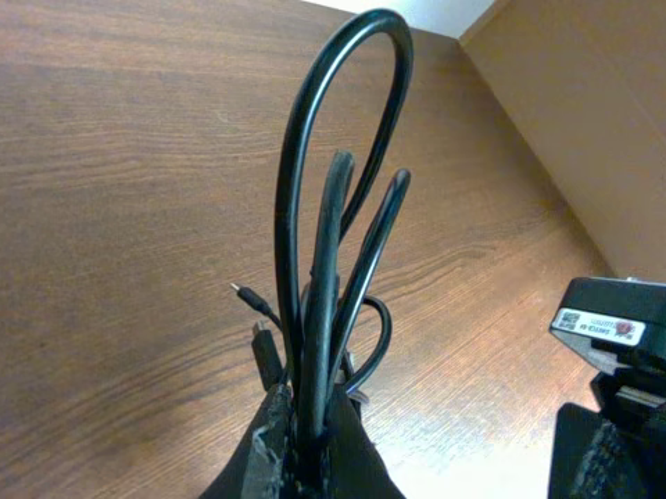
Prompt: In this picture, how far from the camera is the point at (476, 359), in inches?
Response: The depth is 18.6 in.

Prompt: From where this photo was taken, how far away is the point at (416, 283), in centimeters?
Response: Close to 47.1 cm.

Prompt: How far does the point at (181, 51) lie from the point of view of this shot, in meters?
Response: Looks like 0.419 m.

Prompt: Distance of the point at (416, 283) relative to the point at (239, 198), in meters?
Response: Around 0.205 m.

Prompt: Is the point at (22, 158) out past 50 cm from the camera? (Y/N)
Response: N

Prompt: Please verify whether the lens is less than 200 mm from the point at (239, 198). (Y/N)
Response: N

